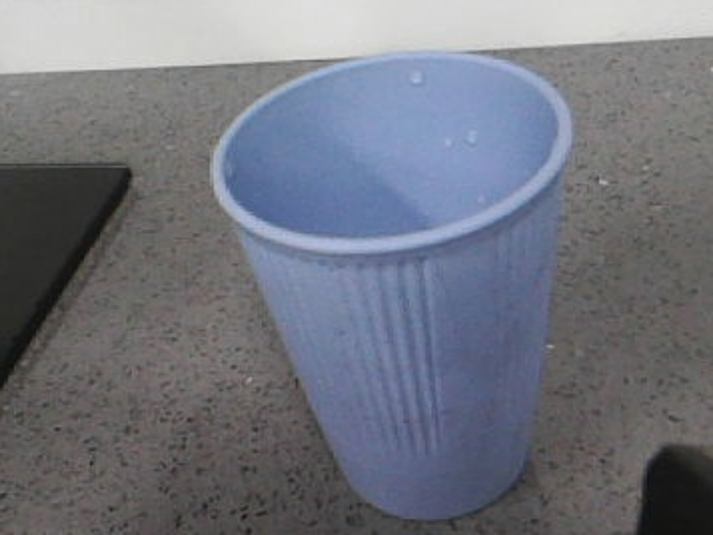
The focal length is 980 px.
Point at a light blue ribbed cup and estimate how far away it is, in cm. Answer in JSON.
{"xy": [402, 300], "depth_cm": 19.9}
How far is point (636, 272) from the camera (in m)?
0.332
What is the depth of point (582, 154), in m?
0.391
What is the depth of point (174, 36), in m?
0.505
